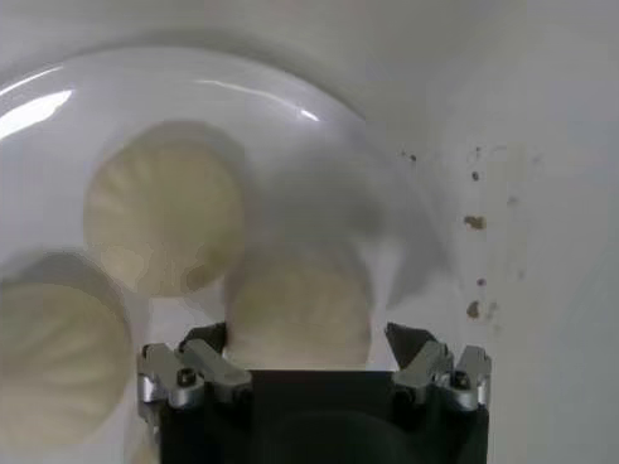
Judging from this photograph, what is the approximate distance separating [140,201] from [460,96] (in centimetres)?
20.7

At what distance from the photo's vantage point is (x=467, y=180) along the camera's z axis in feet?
0.889

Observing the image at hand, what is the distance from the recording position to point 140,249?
0.688ft

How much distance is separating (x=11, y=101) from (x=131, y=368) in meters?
0.144

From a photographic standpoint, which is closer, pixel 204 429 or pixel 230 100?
pixel 204 429

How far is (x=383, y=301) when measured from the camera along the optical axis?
0.250 metres

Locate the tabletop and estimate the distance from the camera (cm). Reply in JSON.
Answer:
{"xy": [474, 226], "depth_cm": 27.2}

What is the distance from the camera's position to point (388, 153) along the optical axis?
23.5cm

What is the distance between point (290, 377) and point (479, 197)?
182mm

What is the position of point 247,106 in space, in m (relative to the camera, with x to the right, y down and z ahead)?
(-0.034, -0.068, 0.221)

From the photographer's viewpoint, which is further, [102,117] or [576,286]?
[576,286]

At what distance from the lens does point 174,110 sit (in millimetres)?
214

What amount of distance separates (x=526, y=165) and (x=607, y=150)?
0.064m

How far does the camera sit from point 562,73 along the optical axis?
11.27 inches

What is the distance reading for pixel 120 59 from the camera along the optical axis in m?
0.199

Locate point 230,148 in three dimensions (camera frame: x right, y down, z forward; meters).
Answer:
(-0.044, -0.046, 0.225)

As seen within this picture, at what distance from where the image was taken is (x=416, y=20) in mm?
264
